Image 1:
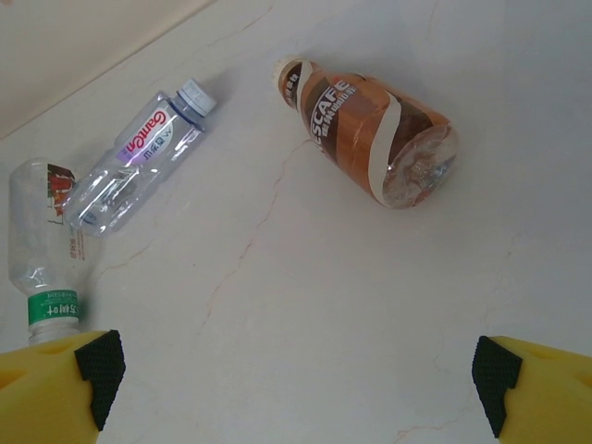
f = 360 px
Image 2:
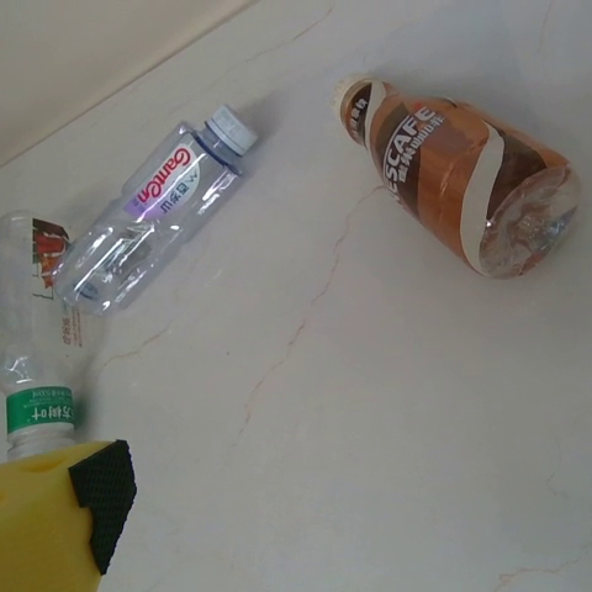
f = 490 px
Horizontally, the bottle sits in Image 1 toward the right.
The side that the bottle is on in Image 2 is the right.
